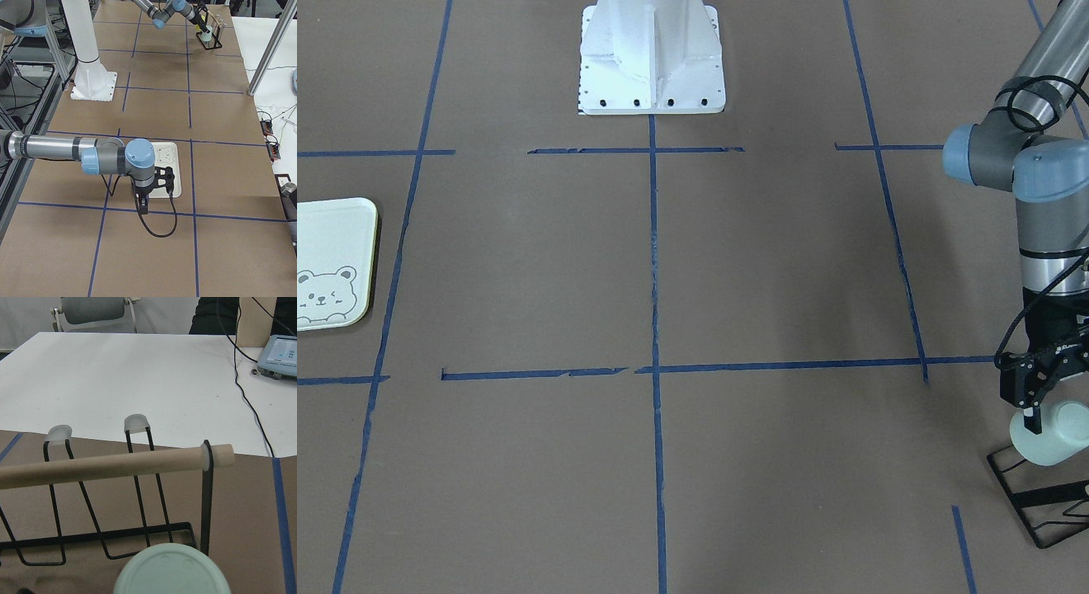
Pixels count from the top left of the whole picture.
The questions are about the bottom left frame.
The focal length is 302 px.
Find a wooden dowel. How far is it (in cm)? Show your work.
Position in the image: (72, 470)
Edge pixels: (72, 459), (75, 481)
Span in the image = √((75 - 72)² + (481 - 459)²) = 22 px
True span ≈ 1.3 cm
Distance = focal length × true span / span in the image = 302 × 1.3 / 22 = 17.8 cm
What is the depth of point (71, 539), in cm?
33.6
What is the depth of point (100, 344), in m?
1.045
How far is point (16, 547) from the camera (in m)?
0.297
